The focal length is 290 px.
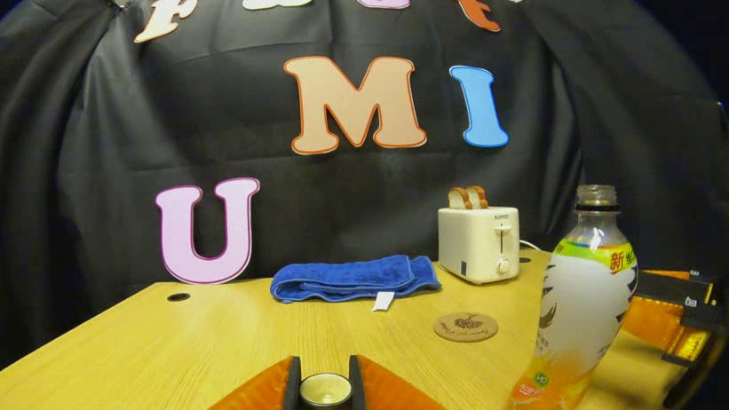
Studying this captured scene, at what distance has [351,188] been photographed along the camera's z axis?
689 mm

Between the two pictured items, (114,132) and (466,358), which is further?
(114,132)

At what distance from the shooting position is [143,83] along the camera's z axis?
0.584m

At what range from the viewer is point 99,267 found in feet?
1.590

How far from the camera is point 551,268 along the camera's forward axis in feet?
0.399

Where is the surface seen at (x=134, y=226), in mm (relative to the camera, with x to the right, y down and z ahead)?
(-604, 50, 572)

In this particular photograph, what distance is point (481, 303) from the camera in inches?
15.97

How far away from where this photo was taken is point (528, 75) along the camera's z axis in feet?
2.310

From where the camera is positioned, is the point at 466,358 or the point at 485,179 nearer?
the point at 466,358

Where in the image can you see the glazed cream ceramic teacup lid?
(324, 392)

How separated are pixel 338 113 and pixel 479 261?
499 mm

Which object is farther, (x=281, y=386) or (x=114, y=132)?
(x=114, y=132)

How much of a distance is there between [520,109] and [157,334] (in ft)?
3.366

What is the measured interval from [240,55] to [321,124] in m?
0.341

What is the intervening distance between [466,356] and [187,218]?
683 millimetres

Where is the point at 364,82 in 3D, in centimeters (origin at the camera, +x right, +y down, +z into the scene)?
(1.0, -37.0, 69.2)

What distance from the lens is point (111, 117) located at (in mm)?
541

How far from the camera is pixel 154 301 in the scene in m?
0.435
